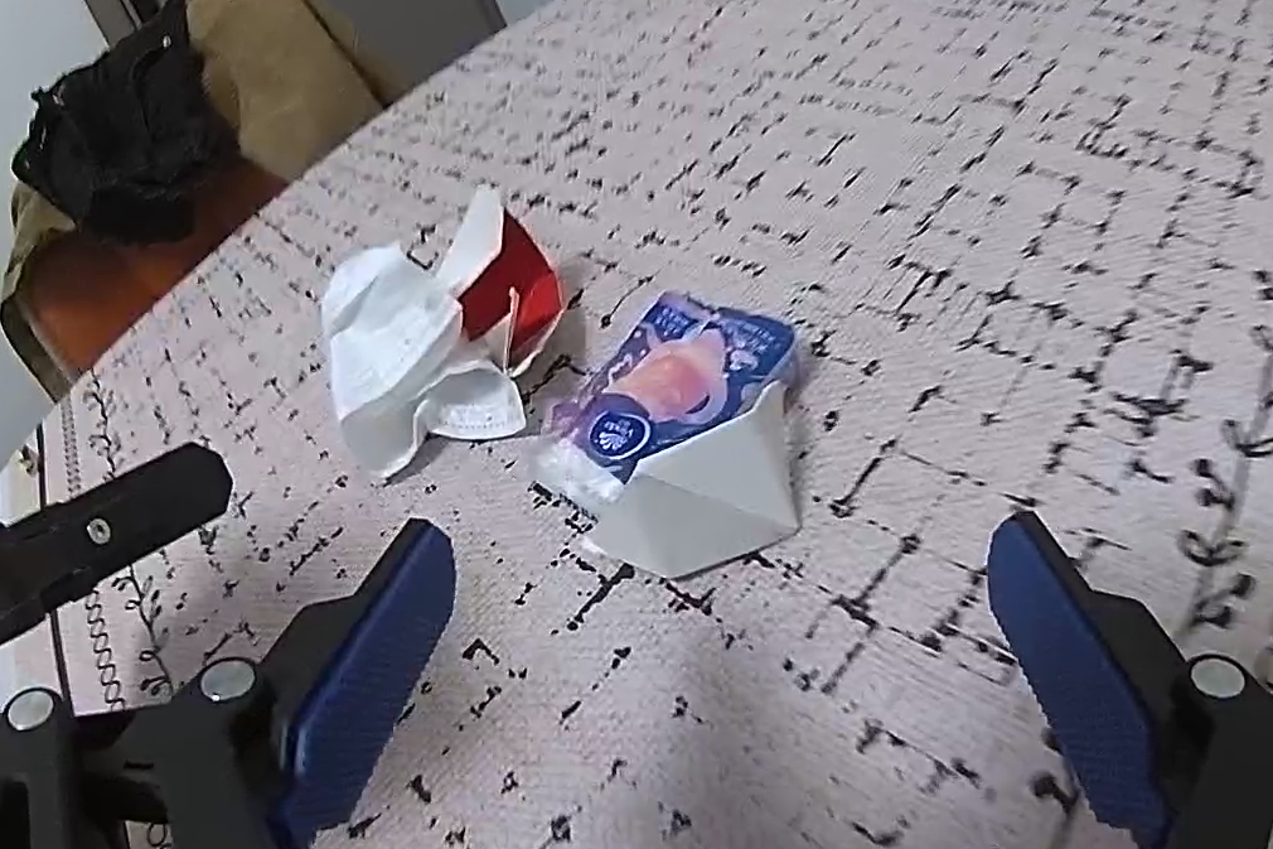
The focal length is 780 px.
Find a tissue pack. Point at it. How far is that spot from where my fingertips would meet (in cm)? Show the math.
Where the fingertips would meet: at (723, 523), depth ≈ 12.9 cm
Tissue pack: at (691, 363), depth ≈ 21.9 cm
Ahead = object depth - fingertip depth = 21.9 - 12.9 = 9.0 cm
Right of the fingertips ≈ -0.8 cm
Down from the fingertips ≈ -2.1 cm
Distance = √(ahead² + right² + down²) = √(9.0² + (-0.8)² + (-2.1)²) = 9.3 cm
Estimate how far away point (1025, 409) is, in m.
0.199
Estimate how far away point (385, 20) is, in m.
1.660
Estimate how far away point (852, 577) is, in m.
0.180
